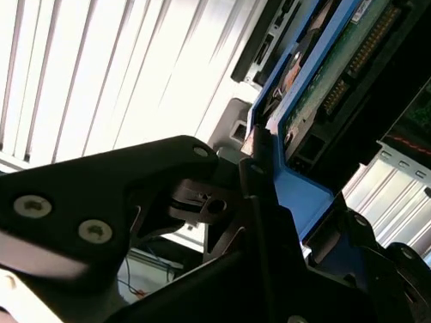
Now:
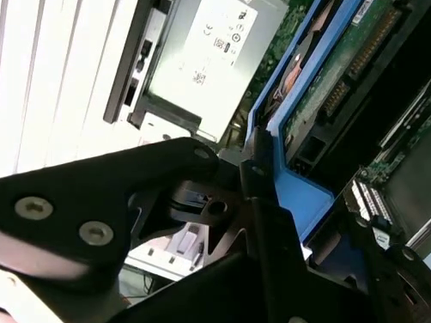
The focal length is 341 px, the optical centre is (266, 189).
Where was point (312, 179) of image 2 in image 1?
moved
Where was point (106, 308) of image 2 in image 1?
on the gripper
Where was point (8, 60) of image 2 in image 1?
[94, 33]
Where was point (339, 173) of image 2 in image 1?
moved
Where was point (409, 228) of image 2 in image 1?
out of view
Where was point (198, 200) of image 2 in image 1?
moved
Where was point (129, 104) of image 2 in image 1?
[258, 63]
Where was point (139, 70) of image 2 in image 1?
[276, 27]
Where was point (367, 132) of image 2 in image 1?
moved
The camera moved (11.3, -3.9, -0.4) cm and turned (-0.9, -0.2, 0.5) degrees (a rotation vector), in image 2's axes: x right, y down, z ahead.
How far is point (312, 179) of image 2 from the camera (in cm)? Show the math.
Same point in image 1: it moved, so can't triangulate
Depth by eye ≈ 13.4 cm
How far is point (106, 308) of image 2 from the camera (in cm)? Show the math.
Same point in image 1: it moves with the camera, so can't triangulate
Depth by eye ≈ 6.6 cm
